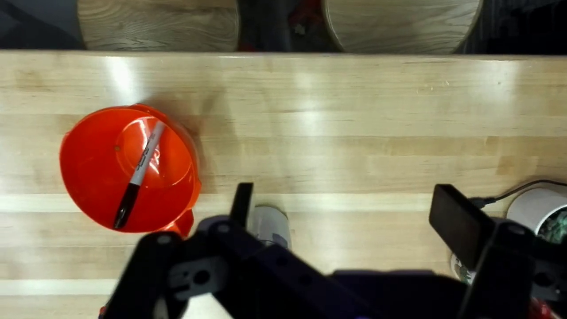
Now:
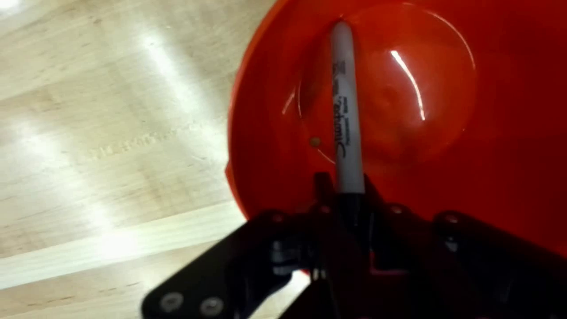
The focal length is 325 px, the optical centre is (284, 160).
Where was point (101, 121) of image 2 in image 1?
[19, 138]
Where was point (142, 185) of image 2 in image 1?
[31, 174]
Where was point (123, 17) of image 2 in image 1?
[47, 98]
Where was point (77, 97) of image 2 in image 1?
[10, 123]
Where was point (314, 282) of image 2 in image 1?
on the gripper
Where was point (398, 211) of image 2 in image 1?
on the gripper
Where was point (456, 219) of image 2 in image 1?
on the gripper
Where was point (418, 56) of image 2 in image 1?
[173, 154]
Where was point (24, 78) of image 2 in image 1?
out of view
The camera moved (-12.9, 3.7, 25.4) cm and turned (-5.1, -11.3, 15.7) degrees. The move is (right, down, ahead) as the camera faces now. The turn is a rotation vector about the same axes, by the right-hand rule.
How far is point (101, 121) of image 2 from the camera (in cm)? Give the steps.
Same point in image 1: (19, 138)
Lens distortion: small
With the camera's turn undone = (19, 138) rotated by (5.1, 11.3, -15.7) degrees = (111, 169)
Shift in y = 169 − 121 = 48 px
Pixels from centre = 169 − 160 = 9 px
Depth = (focal length × move down − pixels from centre × move ahead) / shift = (325 × 3.7 − 9 × 25.4) / 48 = (1202.5 − 228.6) / 48 = 973.9 / 48 = 20.3 cm
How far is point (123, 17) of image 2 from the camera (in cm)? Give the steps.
Same point in image 1: (47, 98)
Lens distortion: small
With the camera's turn undone = (47, 98) rotated by (5.1, 11.3, -15.7) degrees = (121, 129)
Shift in y = 129 − 17 = 112 px
Pixels from centre = 129 − 160 = -31 px
Depth = (focal length × move down − pixels from centre × move ahead) / shift = (325 × 3.7 − (-31) × 25.4) / 112 = (1202.5 − (-787.4)) / 112 = 1989.9 / 112 = 17.8 cm
